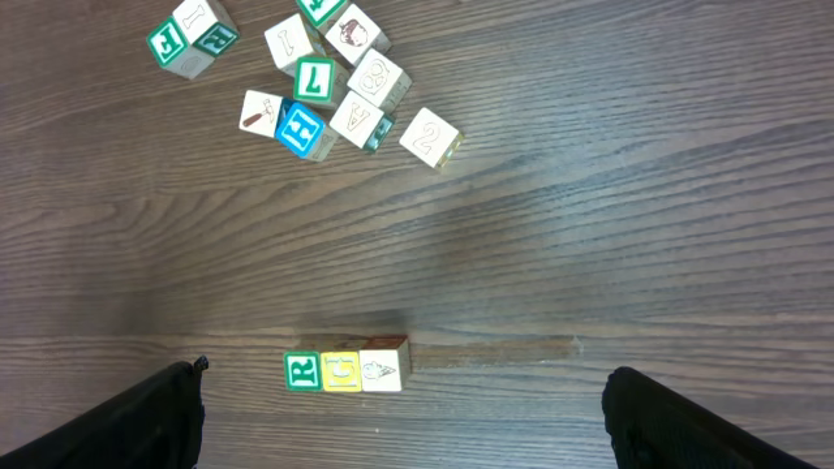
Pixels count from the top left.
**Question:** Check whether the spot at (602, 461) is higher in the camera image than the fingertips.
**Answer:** No

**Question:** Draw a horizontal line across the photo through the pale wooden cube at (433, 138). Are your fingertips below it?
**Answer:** Yes

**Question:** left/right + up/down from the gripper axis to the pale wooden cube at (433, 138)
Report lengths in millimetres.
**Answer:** Right 12 millimeters, up 11 millimeters

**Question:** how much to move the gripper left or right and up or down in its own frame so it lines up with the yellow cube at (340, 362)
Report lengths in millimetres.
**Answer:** Left 54 millimeters, down 144 millimeters

